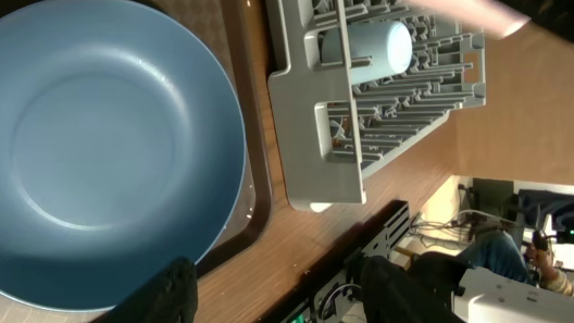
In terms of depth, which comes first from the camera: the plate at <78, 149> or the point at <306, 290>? The plate at <78, 149>.
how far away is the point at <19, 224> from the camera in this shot Around 8.7 in.
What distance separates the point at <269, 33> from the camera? Around 15.2 in.
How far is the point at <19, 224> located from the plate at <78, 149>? Around 2.4 in.
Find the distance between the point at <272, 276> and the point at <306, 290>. Around 2.4 in.
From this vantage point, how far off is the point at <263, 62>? Around 15.1 in.
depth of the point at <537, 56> Around 29.3 in.
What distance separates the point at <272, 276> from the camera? Around 16.5 in.
